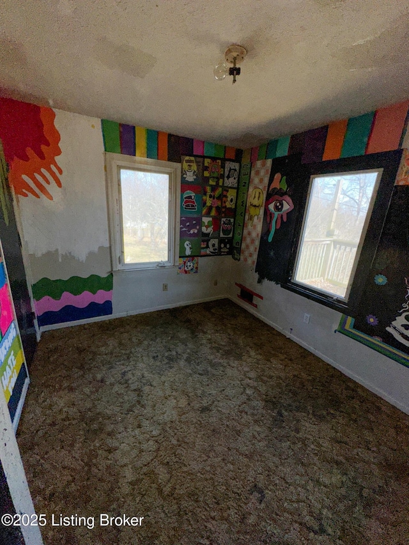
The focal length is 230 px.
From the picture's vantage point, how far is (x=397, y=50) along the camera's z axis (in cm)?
117

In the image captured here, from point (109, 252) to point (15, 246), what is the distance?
36.9 inches

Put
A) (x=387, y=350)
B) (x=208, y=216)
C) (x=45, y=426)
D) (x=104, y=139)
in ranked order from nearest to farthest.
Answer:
(x=45, y=426) < (x=387, y=350) < (x=104, y=139) < (x=208, y=216)

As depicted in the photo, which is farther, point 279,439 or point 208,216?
point 208,216

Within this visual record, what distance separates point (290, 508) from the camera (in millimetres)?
1225

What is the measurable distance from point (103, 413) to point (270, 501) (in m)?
1.24

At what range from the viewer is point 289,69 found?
137cm

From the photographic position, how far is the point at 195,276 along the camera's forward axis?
353 centimetres

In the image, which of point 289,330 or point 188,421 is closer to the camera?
point 188,421

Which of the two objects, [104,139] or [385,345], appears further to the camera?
[104,139]

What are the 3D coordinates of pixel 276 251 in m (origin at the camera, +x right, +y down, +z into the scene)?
(0.93, -0.27, 2.91)

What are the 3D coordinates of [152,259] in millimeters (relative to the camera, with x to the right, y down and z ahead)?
(-732, -180, 3164)

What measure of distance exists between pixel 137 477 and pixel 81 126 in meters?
3.04

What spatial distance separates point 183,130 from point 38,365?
9.54ft

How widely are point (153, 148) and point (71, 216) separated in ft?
4.12

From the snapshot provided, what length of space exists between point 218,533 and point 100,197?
2.91 meters

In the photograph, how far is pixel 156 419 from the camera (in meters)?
1.68

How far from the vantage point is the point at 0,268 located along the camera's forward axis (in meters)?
1.61

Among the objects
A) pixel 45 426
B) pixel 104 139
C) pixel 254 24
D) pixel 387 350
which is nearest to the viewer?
pixel 254 24

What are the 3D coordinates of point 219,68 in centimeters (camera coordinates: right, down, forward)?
(9, -123, 136)

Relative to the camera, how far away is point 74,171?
2.42 metres

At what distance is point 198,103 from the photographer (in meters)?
1.87

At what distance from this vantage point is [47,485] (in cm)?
125
